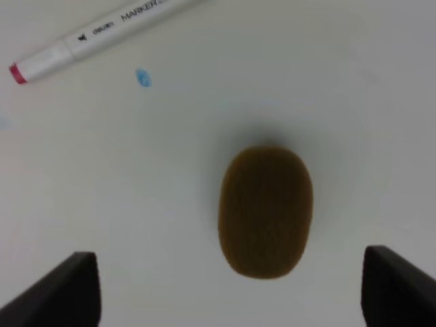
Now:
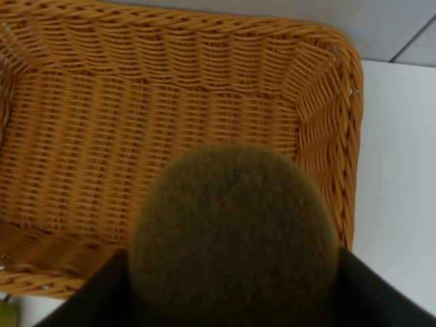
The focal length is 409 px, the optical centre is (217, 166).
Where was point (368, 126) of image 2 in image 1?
out of view
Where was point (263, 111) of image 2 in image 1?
out of view
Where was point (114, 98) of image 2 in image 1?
out of view
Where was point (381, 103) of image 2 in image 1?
out of view
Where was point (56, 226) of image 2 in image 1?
out of view
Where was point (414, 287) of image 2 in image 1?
out of view
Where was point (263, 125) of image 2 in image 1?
out of view
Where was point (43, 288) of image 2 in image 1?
out of view
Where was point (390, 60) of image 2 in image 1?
out of view
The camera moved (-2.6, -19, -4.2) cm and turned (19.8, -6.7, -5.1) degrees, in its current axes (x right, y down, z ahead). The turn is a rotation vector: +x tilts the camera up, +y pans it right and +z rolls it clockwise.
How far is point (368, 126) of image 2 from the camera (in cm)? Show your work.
Match in image 1: out of view, so can't triangulate
Estimated depth ≈ 34.1 cm
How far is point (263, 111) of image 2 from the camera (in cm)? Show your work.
Match in image 1: out of view, so can't triangulate
Estimated depth ≈ 34.1 cm
